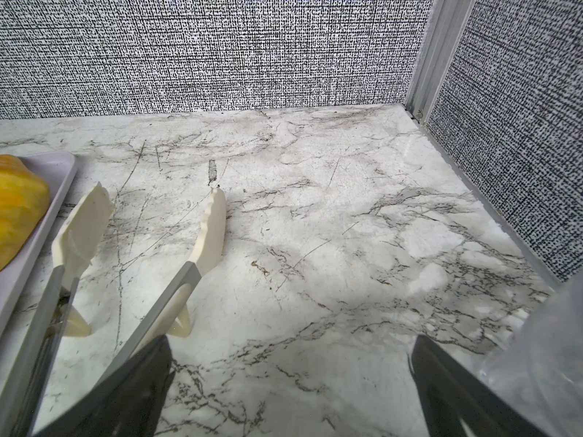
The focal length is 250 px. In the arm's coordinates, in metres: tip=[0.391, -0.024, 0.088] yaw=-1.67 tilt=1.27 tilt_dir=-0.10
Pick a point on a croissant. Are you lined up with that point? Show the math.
Croissant: pixel (5, 227)
Going straight down, the gripper lands at: (291, 397)
Offset right in the image ≈ -0.233 m
Offset up in the image ≈ 0.105 m
Image right, in the arm's axes = (cos(yaw), sin(yaw)) = (cos(-1.67), sin(-1.67)) = (-0.099, -0.995)
Image up, in the arm's axes = (-sin(yaw), cos(yaw)) = (0.995, -0.099)
Move = offset right · image right + offset up · image up = -0.233 · (-0.099, -0.995) + 0.105 · (0.995, -0.099) = (0.128, 0.221) m
Goal = tip + move = (0.391, -0.024) + (0.128, 0.221) = (0.519, 0.197) m
Distance to move = √(0.128² + 0.221²) = 0.255 m
Lined up (within 0.02 m)? 0.255 ≥ 0.02, so no
